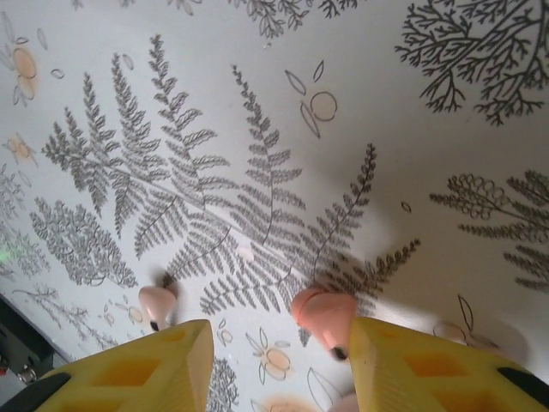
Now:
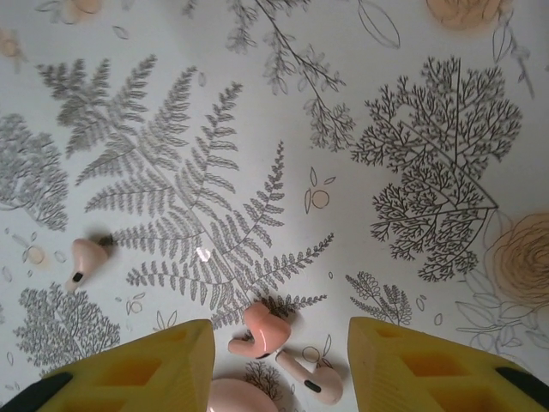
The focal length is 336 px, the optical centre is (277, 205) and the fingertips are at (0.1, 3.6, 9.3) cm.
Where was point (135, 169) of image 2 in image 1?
[143, 196]
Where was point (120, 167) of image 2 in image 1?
[133, 202]
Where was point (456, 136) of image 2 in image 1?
out of view
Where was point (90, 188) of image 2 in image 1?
[128, 235]
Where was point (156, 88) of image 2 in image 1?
[107, 103]
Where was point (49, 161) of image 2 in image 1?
[94, 228]
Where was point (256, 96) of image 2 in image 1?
[178, 34]
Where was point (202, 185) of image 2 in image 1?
[198, 176]
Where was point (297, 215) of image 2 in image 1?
[310, 148]
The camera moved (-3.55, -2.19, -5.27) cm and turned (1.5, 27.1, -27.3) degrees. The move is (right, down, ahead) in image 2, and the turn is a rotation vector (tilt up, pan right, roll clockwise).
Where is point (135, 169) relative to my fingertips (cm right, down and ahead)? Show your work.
Same point in image 1: (143, 196)
Lens distortion: small
With the camera's turn undone = (143, 196) rotated by (-1.5, -27.1, 27.3) degrees = (-69, 72)
Disparity in x = -69 - 135 = -204 px
Pixels from centre = -69 - 277 = -346 px
Depth = (focal length × move right - pixels from centre × move ahead) / disparity = (336 × (-3.55) - (-346) × (-5.27)) / (-204) = (-1192.8 - 1823.42) / (-204) = -3016.22 / (-204) = 14.8 cm
Right of the camera = (x - centre x) × depth / focal length = (135 - 277) × 14.8 / 336 = -6.3 cm
Down from the camera = (y - centre y) × depth / focal length = (169 - 205) × 14.8 / 336 = -1.6 cm
From the fingertips = (right, down, depth) - fingertips = (-6.3, -1.6, 14.8) - (0.1, 3.6, 9.3) = (-6.4, -5.2, 5.5) cm
Is that point where the fingertips would close? no
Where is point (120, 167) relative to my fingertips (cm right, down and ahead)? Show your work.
Same point in image 1: (133, 202)
Lens distortion: small
With the camera's turn undone = (133, 202) rotated by (-1.5, -27.1, 27.3) degrees = (-91, 70)
Disparity in x = -91 - 120 = -211 px
Pixels from centre = -91 - 277 = -368 px
Depth = (focal length × move right - pixels from centre × move ahead) / disparity = (336 × (-3.55) - (-368) × (-5.27)) / (-211) = (-1192.8 - 1939.36) / (-211) = -3132.16 / (-211) = 14.8 cm
Right of the camera = (x - centre x) × depth / focal length = (120 - 277) × 14.8 / 336 = -6.9 cm
Down from the camera = (y - centre y) × depth / focal length = (167 - 205) × 14.8 / 336 = -1.7 cm
From the fingertips = (right, down, depth) - fingertips = (-6.9, -1.7, 14.8) - (0.1, 3.6, 9.3) = (-7.0, -5.3, 5.5) cm
Is that point where the fingertips would close? no
